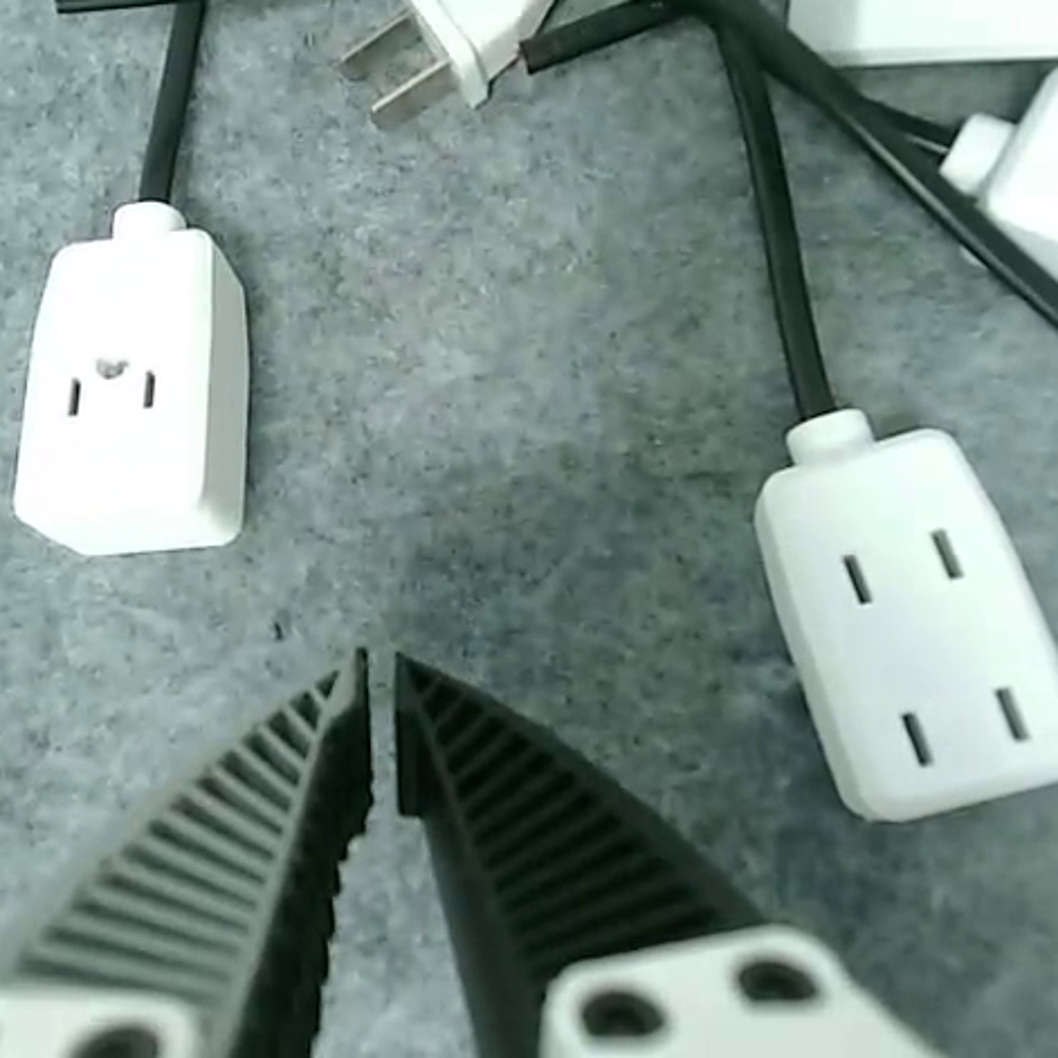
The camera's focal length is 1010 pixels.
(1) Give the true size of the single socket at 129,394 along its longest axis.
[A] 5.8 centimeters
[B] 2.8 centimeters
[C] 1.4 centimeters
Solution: [A]
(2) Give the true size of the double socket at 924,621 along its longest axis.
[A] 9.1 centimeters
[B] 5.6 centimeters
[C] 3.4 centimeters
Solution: [B]
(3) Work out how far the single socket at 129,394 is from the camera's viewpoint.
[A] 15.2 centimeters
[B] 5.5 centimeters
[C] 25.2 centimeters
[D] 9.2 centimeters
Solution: [A]
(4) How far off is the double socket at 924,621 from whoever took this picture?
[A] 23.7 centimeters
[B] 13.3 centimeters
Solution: [B]
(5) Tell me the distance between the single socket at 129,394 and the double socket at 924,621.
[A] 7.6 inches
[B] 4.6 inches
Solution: [B]
